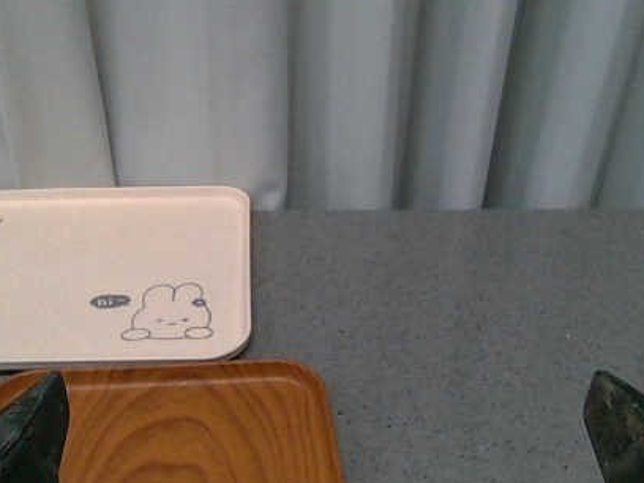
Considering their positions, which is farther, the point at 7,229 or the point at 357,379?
the point at 7,229

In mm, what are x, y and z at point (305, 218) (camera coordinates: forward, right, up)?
(638, -18, 23)

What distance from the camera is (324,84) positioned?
604mm

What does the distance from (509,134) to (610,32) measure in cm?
12.9

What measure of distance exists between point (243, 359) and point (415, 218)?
270mm

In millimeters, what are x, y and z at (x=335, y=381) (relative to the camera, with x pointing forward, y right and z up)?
(434, 9, -96)

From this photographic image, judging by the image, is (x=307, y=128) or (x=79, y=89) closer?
(x=79, y=89)

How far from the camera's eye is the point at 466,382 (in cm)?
44.0

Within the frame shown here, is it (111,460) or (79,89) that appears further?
(79,89)

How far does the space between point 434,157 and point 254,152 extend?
18.6 centimetres

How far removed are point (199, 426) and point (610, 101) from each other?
49.7 centimetres

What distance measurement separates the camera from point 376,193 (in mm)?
653

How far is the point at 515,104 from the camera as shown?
2.139 feet

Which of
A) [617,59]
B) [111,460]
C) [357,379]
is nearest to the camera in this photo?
[111,460]

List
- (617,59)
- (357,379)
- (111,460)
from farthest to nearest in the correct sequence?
(617,59) → (357,379) → (111,460)

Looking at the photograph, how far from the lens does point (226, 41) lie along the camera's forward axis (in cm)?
56.1

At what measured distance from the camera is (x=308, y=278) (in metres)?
0.545

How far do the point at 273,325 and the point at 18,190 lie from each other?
32.9 centimetres

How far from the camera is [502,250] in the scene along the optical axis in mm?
598

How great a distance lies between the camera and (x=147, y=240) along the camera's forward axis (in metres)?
0.580

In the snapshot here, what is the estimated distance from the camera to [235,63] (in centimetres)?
57.3

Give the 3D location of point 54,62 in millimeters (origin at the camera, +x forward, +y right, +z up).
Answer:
(548, -242, 163)

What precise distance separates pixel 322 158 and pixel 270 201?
6.9 centimetres
